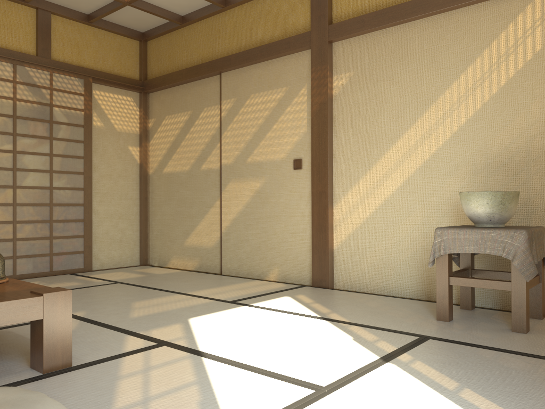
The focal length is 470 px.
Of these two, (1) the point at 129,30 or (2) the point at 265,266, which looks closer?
(2) the point at 265,266

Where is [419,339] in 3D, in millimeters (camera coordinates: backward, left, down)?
(-2572, -802, 735)

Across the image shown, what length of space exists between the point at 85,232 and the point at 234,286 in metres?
2.13

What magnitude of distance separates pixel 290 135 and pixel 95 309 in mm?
2374

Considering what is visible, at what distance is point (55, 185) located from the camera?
5.17 m

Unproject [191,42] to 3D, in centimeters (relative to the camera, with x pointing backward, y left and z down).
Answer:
(-557, 96, -191)

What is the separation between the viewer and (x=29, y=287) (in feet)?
7.45

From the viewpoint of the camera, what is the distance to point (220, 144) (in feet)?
17.4

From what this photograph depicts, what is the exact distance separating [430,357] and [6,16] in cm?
514

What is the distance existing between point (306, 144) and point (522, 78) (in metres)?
1.88

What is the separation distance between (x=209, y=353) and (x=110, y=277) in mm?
2991

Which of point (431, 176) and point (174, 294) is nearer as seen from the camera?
point (431, 176)

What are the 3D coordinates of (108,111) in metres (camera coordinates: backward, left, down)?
(-5.77, 2.01, -1.14)

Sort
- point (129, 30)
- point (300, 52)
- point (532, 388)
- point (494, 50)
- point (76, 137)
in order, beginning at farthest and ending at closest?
point (129, 30)
point (76, 137)
point (300, 52)
point (494, 50)
point (532, 388)

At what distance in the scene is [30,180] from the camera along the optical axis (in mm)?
4970

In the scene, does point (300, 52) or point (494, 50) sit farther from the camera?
point (300, 52)

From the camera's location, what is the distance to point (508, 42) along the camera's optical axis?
3342 millimetres

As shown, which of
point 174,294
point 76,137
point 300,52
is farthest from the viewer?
point 76,137

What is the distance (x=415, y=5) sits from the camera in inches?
146

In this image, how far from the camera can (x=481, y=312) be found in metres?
3.22

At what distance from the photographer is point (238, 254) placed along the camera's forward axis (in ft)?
16.6

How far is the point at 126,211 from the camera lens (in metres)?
5.96

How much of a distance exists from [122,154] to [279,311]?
3.55m
